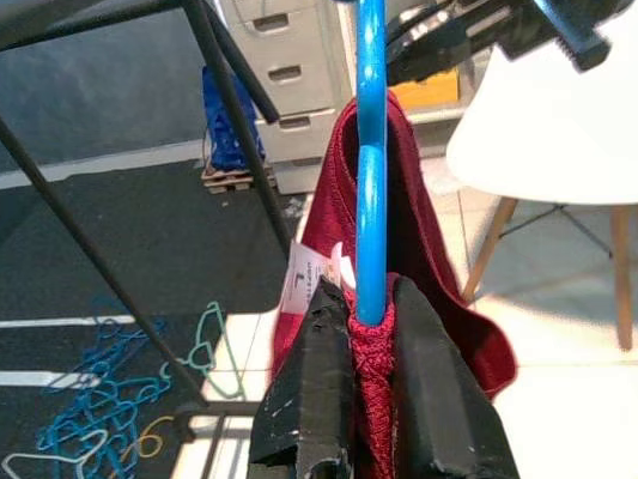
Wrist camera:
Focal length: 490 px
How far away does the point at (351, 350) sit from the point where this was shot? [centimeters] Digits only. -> 7.9
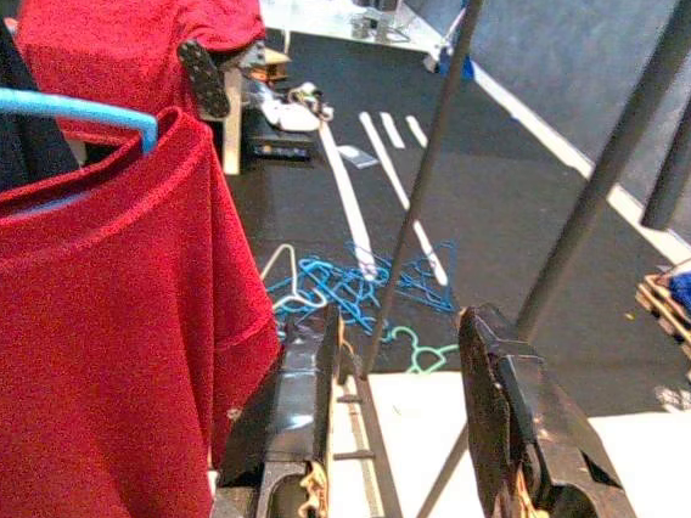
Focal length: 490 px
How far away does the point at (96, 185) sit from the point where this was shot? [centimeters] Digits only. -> 21.4
